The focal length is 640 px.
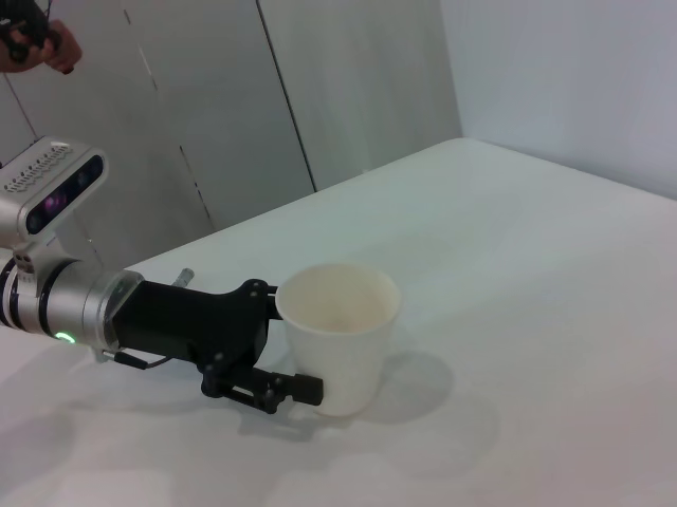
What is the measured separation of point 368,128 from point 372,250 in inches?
48.59

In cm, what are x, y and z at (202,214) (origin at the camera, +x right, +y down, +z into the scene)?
(-52.6, -14.9, 235.9)

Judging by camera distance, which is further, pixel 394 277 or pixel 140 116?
pixel 140 116

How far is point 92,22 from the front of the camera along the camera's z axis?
2032 mm

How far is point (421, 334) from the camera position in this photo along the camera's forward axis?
488 mm

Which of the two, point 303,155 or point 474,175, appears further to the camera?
point 303,155

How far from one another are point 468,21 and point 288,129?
1.608m

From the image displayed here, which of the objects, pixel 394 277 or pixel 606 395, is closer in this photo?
pixel 606 395

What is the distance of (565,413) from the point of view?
0.386m

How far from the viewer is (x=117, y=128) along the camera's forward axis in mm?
2163

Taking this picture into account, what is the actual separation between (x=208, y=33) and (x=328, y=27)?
54.0 centimetres

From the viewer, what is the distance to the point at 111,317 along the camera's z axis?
0.401 meters

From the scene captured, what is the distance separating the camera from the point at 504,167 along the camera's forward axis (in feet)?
2.419

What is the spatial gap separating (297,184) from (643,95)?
73.87 inches

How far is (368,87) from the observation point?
1.709 m

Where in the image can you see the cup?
(344,329)

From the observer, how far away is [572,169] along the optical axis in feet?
2.262

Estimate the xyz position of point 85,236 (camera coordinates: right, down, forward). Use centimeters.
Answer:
(-91.4, -6.8, 226.6)
